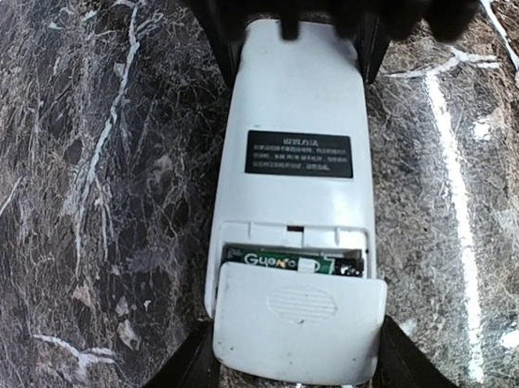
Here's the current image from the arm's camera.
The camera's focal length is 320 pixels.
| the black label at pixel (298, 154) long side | 37 mm |
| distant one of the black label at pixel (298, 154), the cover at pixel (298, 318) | The black label |
